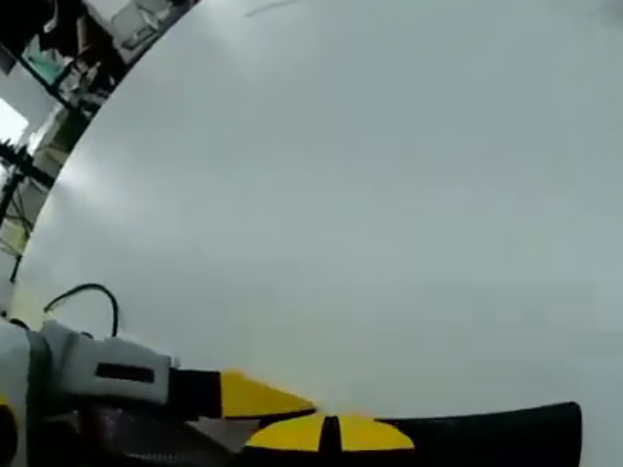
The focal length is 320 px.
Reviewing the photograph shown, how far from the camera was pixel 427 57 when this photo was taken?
230mm

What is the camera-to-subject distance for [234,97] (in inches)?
12.69

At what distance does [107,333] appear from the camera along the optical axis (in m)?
0.241

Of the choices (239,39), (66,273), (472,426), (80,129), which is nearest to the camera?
(472,426)

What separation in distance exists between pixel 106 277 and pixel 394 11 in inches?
16.44

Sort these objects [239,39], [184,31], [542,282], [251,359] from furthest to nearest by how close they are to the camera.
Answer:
[184,31], [239,39], [251,359], [542,282]

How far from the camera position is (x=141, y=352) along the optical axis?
0.393 feet

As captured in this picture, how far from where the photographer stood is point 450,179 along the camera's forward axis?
0.170m

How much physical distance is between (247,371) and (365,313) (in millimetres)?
75

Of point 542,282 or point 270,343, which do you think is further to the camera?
point 270,343

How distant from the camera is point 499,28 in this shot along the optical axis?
0.218 m

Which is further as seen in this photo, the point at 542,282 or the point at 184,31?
the point at 184,31

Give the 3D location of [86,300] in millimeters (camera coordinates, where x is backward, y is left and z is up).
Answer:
(-282, 244, -67)

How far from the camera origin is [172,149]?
329 millimetres

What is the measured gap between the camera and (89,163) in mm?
483

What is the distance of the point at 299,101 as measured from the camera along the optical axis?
10.43 inches

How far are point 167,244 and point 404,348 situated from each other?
0.204 m

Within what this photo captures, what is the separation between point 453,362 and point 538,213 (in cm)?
8.9

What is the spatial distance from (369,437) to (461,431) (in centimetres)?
5.5

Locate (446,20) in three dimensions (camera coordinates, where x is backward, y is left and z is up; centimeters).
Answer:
(-25.0, -12.9, 21.6)

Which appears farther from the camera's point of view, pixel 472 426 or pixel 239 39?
pixel 239 39

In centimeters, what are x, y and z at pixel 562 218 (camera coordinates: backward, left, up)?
(-13.1, -13.1, 1.1)

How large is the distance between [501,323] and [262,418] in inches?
4.67
